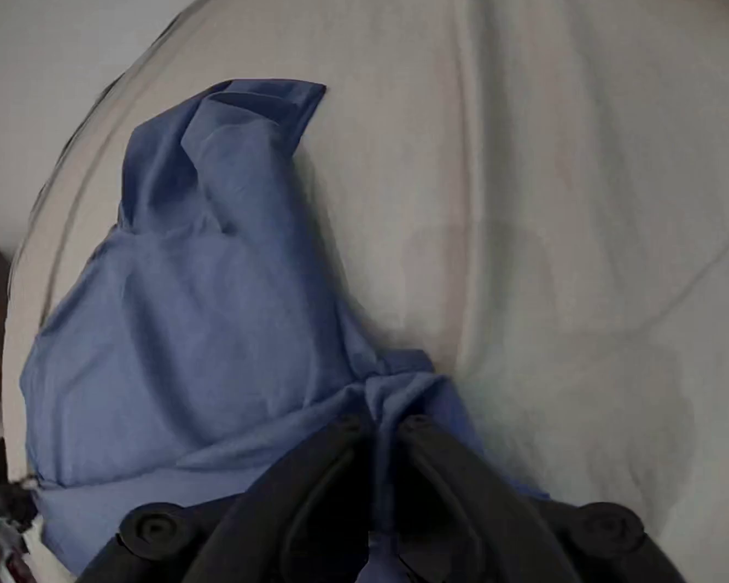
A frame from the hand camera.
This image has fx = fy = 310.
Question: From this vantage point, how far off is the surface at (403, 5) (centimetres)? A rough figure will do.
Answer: 17 cm

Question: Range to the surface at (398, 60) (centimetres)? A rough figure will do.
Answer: 15 cm

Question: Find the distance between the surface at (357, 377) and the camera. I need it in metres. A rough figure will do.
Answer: 0.11 m

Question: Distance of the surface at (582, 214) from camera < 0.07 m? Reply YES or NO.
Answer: NO

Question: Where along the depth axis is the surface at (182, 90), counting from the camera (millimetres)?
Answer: 268 mm

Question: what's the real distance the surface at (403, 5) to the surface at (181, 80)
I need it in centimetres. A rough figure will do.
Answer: 29 cm

